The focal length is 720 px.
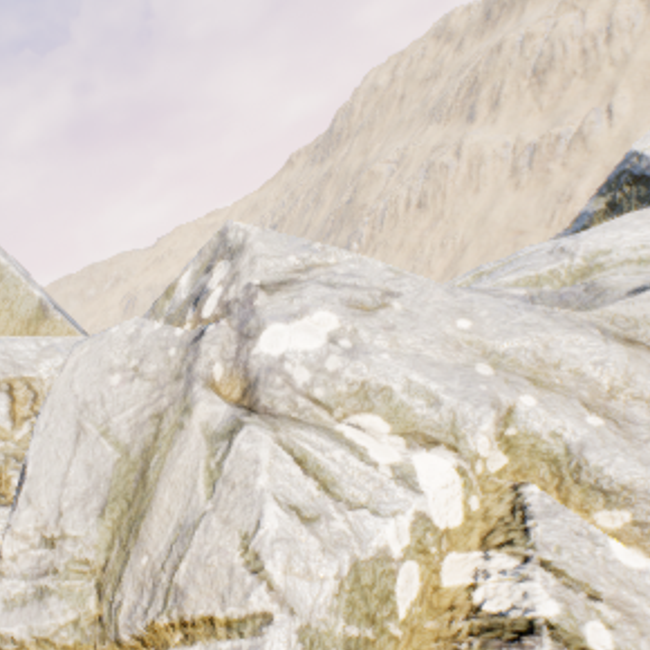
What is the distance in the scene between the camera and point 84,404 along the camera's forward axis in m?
6.59

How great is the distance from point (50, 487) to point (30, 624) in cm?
119

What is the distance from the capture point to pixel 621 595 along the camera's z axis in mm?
4316

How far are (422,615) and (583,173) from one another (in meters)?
62.6

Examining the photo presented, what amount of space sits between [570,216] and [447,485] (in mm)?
57204

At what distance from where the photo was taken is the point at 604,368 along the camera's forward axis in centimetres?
557

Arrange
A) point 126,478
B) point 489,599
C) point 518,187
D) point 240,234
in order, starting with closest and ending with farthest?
point 489,599 → point 126,478 → point 240,234 → point 518,187

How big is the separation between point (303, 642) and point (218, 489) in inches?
52.6

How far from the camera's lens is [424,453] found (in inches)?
203

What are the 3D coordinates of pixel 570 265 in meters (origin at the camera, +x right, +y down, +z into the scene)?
(4.53, -1.09, 14.74)

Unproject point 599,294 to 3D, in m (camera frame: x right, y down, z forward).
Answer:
(2.21, -0.23, 6.45)

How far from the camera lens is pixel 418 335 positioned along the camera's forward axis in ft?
19.7

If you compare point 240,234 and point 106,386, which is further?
point 240,234

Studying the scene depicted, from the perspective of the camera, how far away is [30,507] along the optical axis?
623 cm

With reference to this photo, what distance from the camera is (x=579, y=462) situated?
4.99m

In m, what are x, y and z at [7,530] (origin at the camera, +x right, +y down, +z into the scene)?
(-2.96, 1.92, 6.21)

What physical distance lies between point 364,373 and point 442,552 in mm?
1440

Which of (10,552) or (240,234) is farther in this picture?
(240,234)

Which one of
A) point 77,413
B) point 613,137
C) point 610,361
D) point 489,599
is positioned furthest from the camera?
point 613,137

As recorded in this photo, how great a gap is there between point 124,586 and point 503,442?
2.96 metres

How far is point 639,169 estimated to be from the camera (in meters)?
17.6

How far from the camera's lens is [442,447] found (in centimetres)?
516
